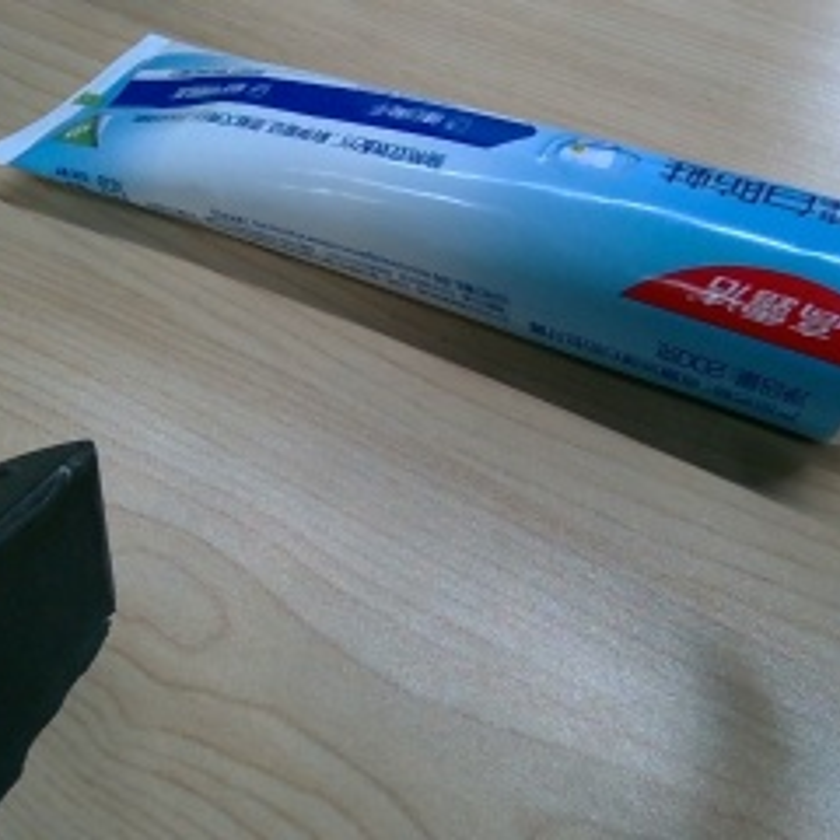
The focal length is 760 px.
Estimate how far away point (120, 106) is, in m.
0.175
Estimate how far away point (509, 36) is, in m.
0.212
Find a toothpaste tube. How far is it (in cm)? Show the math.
Location: (512, 246)
Edges: (519, 334), (570, 130)
Apparent size = √((570 - 519)² + (334 - 130)²) = 210 px
Actual size ≈ 3.6 cm
Depth = focal length × actual size / apparent size = 760 × 3.6 / 210 = 13.0 cm
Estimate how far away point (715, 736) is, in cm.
11.0
